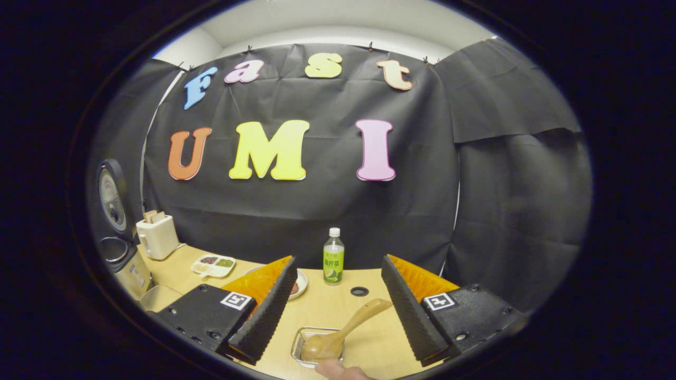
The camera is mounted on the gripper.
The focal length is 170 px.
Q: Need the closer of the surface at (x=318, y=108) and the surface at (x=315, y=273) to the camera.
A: The surface at (x=315, y=273).
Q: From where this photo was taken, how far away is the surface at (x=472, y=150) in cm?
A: Approximately 56.3 cm.
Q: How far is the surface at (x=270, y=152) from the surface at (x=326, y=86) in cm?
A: Approximately 43.4 cm.
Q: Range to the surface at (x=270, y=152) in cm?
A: Approximately 64.0 cm.
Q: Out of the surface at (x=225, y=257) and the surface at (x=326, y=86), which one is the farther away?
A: The surface at (x=326, y=86).
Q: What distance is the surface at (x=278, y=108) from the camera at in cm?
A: Approximately 63.4 cm.
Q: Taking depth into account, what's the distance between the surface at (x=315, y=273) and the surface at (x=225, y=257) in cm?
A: Approximately 35.7 cm.
